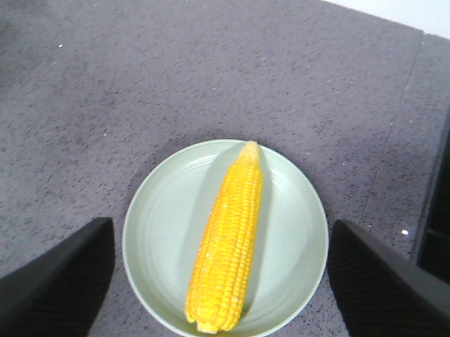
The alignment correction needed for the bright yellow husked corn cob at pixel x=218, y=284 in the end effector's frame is 0.4 cm to the left and 13.4 cm down.
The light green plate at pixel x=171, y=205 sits 25.4 cm from the gripper's fingertips.
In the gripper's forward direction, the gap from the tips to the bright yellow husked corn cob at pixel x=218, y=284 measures 13.2 cm.
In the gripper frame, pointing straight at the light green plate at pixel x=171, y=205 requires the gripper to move down.
